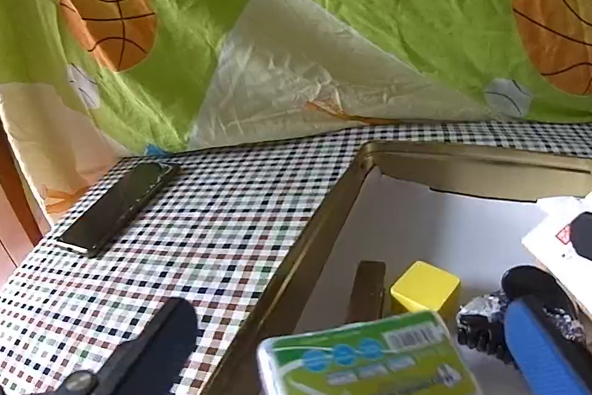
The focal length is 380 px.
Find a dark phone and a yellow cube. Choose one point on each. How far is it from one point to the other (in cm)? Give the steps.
Dark phone: pixel (133, 190), depth ~ 36.2 cm
Yellow cube: pixel (423, 288), depth ~ 19.2 cm
Offset across the image ~ 28.0 cm
Depth offset = 36.2 - 19.2 = 17.0 cm
Total distance = sqrt(offset across the image**2 + depth offset**2) = sqrt(28.0**2 + 17.0**2) = 32.8 cm
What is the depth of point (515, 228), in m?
0.261
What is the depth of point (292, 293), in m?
0.203
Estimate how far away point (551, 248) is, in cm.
17.4
